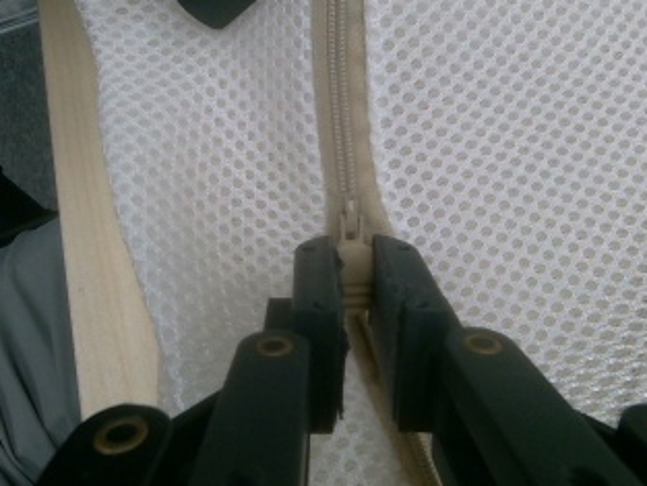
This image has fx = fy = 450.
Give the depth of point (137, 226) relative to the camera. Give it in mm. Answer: 138 millimeters, roughly.
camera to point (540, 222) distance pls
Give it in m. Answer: Somewhere near 0.133 meters.
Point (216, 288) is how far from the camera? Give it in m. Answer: I'd say 0.130 meters.
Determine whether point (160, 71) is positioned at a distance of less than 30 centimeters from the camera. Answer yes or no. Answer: Yes
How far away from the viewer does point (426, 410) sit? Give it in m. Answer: That's 0.077 meters.
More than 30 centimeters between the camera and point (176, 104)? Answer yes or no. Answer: No
